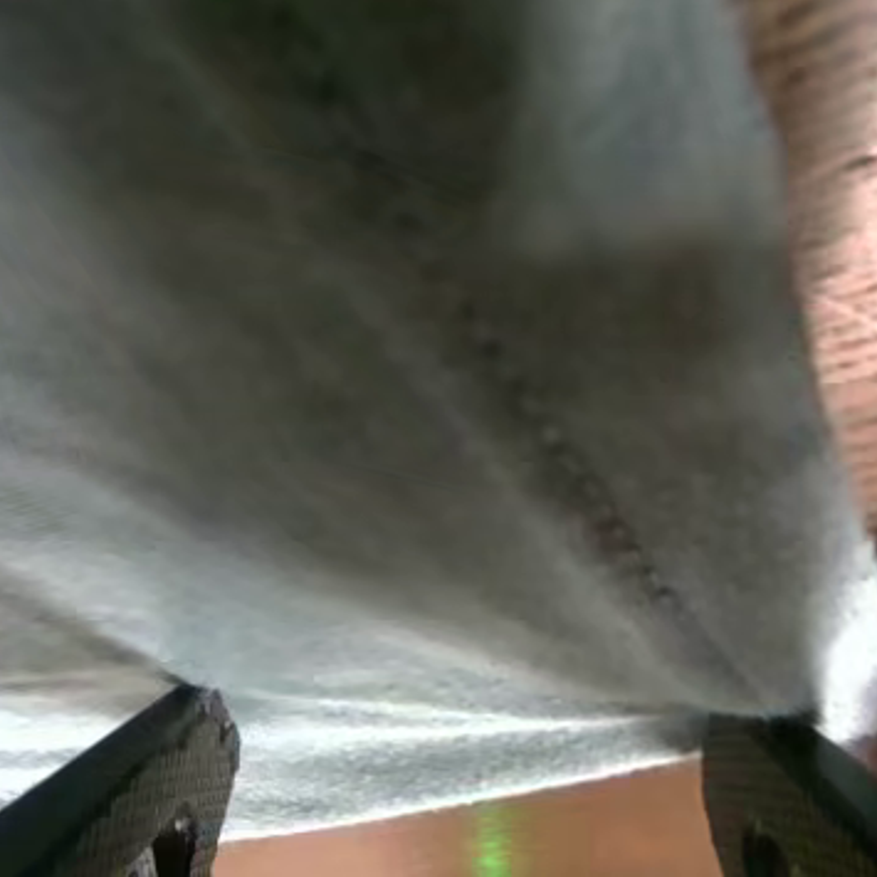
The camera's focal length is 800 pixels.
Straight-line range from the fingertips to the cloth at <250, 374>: 5.6 centimetres.
